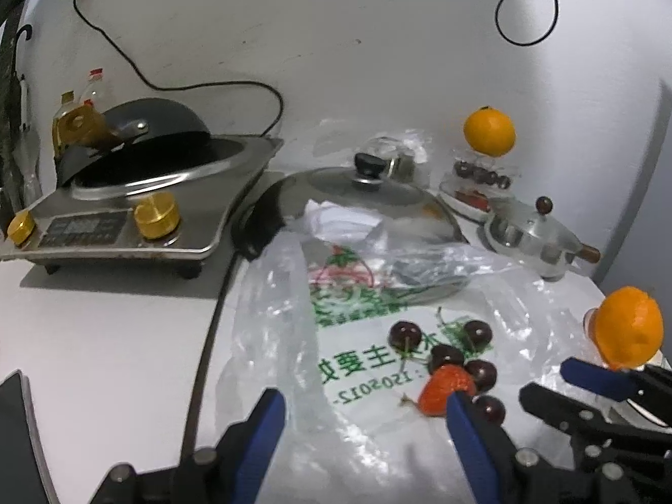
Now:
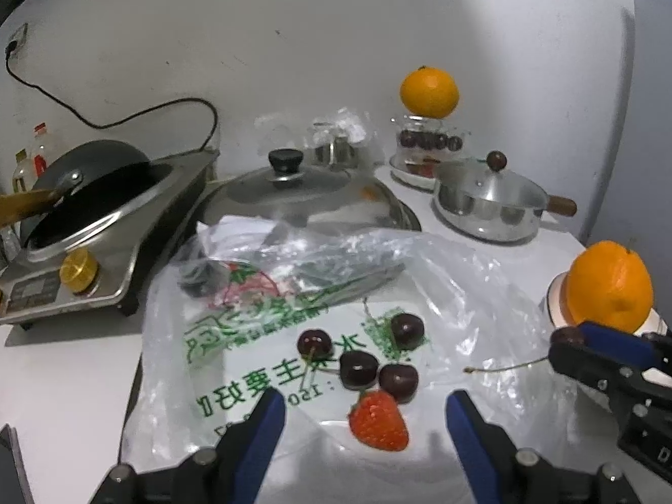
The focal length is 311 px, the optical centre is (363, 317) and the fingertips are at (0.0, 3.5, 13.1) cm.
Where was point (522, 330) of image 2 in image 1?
[573, 346]
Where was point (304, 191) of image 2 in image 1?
[379, 197]
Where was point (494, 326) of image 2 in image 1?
[551, 340]
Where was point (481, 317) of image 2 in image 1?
[540, 332]
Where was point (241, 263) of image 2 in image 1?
[345, 249]
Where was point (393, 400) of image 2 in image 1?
[476, 389]
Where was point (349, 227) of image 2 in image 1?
[423, 239]
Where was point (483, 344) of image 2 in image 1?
[541, 353]
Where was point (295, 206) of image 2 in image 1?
[378, 209]
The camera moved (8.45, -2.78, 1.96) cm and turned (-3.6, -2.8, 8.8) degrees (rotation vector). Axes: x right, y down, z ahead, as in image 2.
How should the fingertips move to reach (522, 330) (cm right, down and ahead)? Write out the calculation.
Same point in image 1: (573, 346)
Lens distortion: too large to triangulate
Estimated depth ≈ 19.7 cm
Right of the camera ≈ 11.1 cm
Down from the camera ≈ 0.9 cm
Offset = (right, down, depth) - fingertips = (11.1, 0.9, 19.7) - (0.0, 3.5, 13.1) = (11.1, -2.6, 6.6) cm
Is that point where the fingertips would close? no
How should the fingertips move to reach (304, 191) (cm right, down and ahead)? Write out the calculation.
Same point in image 1: (379, 197)
Lens distortion: too large to triangulate
Estimated depth ≈ 31.7 cm
Right of the camera ≈ -6.5 cm
Down from the camera ≈ -13.7 cm
Offset = (right, down, depth) - fingertips = (-6.5, -13.7, 31.7) - (0.0, 3.5, 13.1) = (-6.5, -17.2, 18.6) cm
Is that point where the fingertips would close? no
